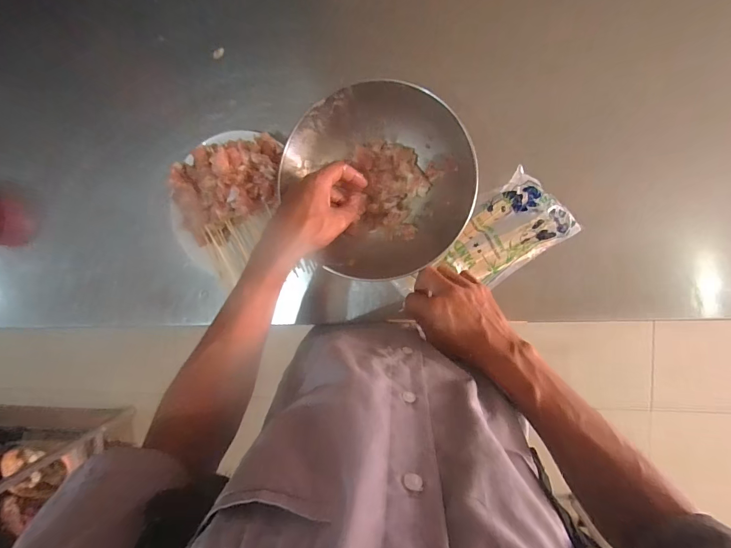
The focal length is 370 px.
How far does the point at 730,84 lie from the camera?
0.637 meters

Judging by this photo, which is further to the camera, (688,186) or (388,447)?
(688,186)

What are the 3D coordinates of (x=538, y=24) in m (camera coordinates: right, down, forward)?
(0.402, -0.580, 0.856)

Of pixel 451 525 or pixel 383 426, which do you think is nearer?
pixel 451 525

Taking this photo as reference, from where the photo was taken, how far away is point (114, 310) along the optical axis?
0.609 metres

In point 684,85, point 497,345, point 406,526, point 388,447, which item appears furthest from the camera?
point 684,85

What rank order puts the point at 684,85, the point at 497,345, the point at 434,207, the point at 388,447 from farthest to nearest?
the point at 684,85 → the point at 434,207 → the point at 497,345 → the point at 388,447

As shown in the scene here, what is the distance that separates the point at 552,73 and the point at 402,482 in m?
1.000

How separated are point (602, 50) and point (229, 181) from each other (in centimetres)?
83.8

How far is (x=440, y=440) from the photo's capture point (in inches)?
10.55

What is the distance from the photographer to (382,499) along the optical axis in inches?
8.19

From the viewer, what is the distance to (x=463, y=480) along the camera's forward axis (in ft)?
0.746

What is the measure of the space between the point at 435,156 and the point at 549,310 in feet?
2.399

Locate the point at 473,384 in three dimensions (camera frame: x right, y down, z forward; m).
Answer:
(0.112, 0.114, 0.382)

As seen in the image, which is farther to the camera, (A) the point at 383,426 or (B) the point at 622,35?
(B) the point at 622,35

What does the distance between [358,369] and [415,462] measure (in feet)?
0.360

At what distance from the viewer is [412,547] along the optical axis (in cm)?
18.5

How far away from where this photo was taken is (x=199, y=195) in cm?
48.9

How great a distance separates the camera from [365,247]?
20.21 inches

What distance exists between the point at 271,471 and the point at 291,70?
2.295 ft

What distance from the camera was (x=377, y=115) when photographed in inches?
19.56

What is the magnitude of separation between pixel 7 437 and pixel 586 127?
205.3cm

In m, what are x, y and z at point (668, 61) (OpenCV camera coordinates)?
(0.581, -0.409, 0.707)
